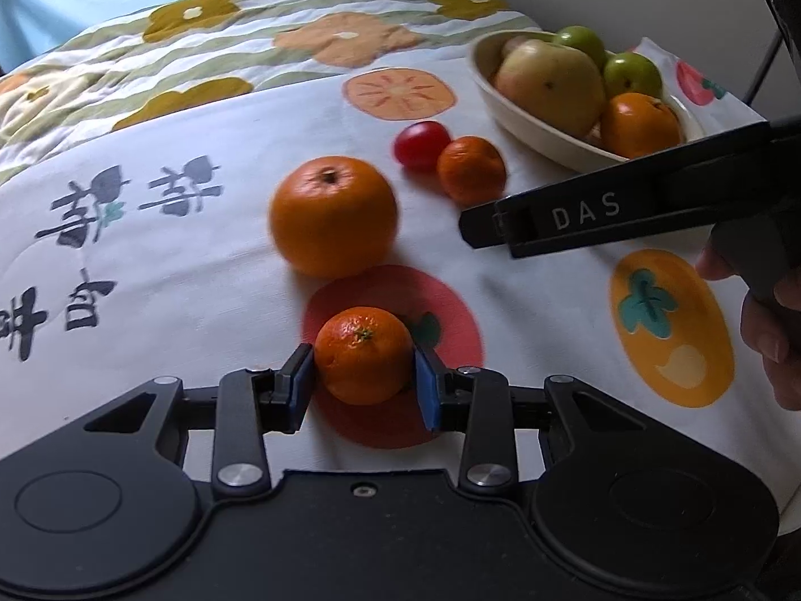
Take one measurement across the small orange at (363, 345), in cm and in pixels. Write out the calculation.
Actual size ≈ 3.4 cm
Edge pixels: (363, 306), (363, 405)
Apparent size = 405 - 306 = 99 px
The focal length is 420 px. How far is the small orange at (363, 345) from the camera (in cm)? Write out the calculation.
Distance = focal length * actual size / apparent size = 420 * 3.4 / 99 = 14.4 cm
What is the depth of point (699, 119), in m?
0.321
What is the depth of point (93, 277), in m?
0.194
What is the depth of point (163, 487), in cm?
5.4
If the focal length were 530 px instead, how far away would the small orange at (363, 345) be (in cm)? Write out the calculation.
Distance = focal length * actual size / apparent size = 530 * 3.4 / 99 = 18.2 cm
